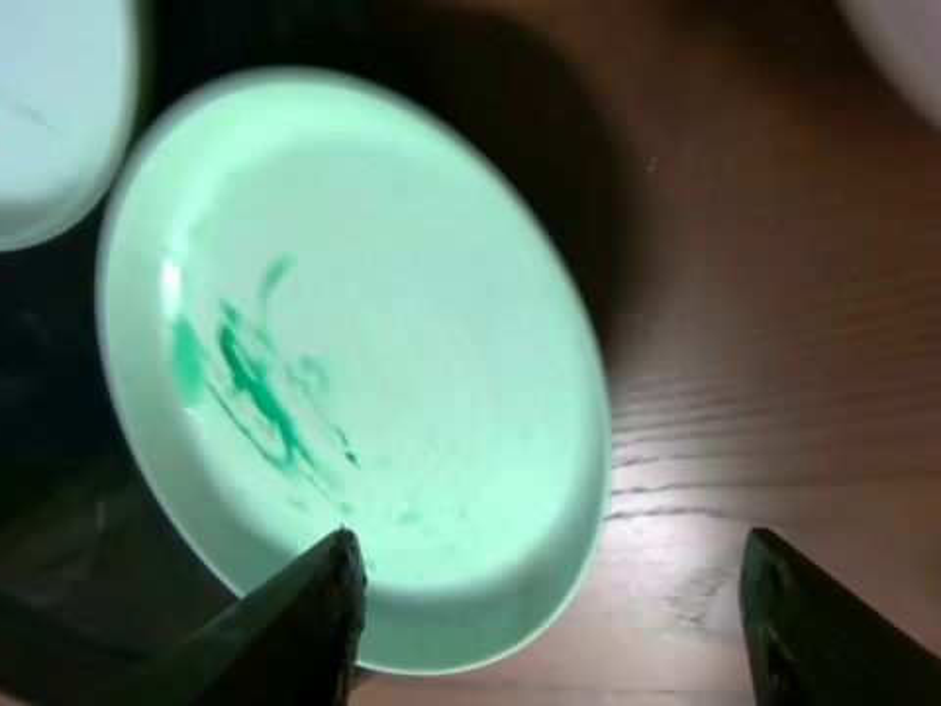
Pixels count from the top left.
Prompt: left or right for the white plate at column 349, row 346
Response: The answer is left.

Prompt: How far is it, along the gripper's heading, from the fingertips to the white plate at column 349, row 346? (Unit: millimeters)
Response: Something like 121mm.

